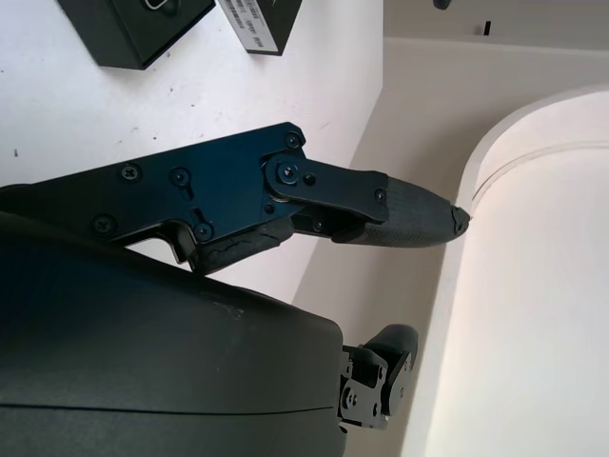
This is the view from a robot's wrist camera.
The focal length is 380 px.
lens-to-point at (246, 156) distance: 0.087m
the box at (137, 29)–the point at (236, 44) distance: 0.168m
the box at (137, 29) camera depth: 0.209m
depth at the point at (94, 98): 0.242m
